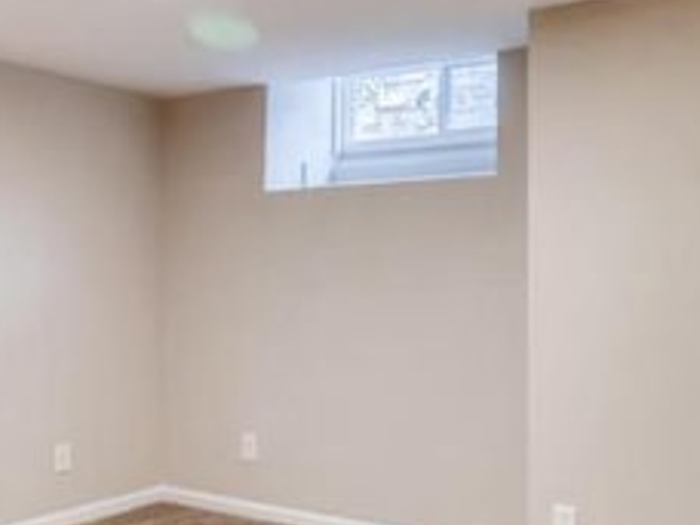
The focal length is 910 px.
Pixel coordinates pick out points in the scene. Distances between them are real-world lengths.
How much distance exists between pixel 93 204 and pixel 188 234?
0.52 m

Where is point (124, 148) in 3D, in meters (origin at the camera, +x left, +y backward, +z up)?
(1.14, -4.53, 0.57)

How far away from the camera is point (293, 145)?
4463 mm

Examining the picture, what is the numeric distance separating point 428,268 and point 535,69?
43.1 inches

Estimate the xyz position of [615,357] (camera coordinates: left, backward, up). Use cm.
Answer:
(-87, -301, -32)

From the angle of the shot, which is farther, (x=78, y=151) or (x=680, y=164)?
(x=78, y=151)

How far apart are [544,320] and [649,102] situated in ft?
2.61

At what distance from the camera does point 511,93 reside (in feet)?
12.3

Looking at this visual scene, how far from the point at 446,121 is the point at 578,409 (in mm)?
1608

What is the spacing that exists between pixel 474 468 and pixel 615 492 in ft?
2.94

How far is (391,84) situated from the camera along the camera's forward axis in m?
4.37

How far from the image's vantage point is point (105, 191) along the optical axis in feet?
14.5

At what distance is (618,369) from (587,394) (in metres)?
0.14

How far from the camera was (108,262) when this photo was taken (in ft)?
14.6

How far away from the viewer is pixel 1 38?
3535mm

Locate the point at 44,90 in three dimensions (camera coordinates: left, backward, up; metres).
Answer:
(1.39, -4.11, 0.78)

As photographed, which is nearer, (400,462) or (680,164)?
(680,164)

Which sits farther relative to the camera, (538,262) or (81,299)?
(81,299)

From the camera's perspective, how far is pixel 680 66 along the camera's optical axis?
2.93m

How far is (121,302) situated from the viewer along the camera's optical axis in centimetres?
452

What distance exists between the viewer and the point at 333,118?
451 cm
